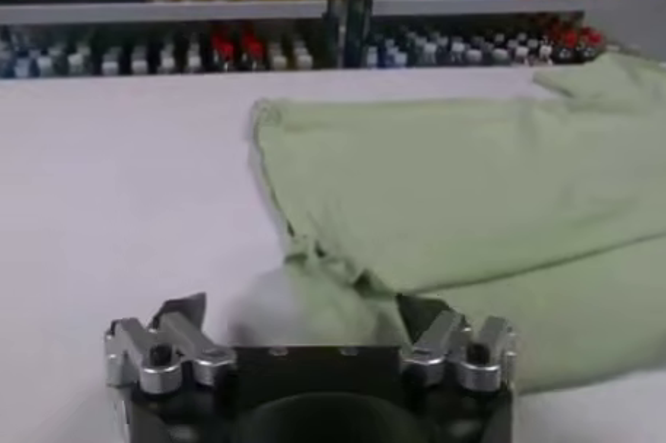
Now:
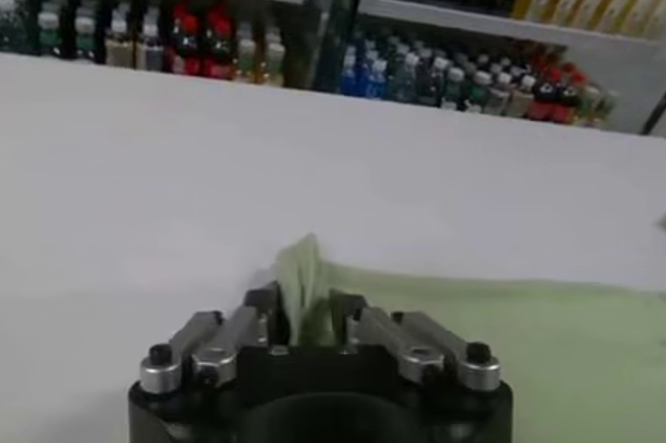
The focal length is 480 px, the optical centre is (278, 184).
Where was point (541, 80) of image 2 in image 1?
[559, 47]
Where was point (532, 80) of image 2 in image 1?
[549, 49]
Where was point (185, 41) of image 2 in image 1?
[225, 66]
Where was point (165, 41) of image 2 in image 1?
[208, 68]
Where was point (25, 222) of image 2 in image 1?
[159, 162]
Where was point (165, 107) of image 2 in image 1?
[230, 91]
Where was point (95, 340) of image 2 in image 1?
[219, 212]
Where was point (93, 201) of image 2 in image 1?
[198, 148]
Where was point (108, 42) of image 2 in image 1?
hidden
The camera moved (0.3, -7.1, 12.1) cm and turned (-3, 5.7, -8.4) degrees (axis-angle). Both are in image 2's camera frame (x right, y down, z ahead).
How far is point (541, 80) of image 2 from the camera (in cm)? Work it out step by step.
In image 1: (559, 47)
Lens distortion: small
Corrected for the turn = (559, 47) rotated by (3, -5.7, 8.4) degrees = (519, 65)
Shift in x = 519 - 541 = -22 px
Pixels from centre = 519 - 278 = 241 px
Depth = (focal length * move right - pixels from centre * move ahead) / shift = (480 * 0.3 - 241 * 12.1) / (-22) = (144 - 2916.1) / (-22) = -2772.1 / (-22) = 126.0 cm
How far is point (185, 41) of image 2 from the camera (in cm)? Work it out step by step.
In image 1: (225, 66)
Lens distortion: small
Corrected for the turn = (225, 66) rotated by (3, -5.7, 8.4) degrees = (195, 27)
Shift in y = 27 - 41 = -14 px
Pixels from centre = 27 - 184 = -157 px
Depth = (focal length * move down - pixels from centre * move ahead) / shift = (480 * (-7.1) - (-157) * 12.1) / (-14) = (-3408 - (-1899.7)) / (-14) = -1508.3 / (-14) = 107.7 cm
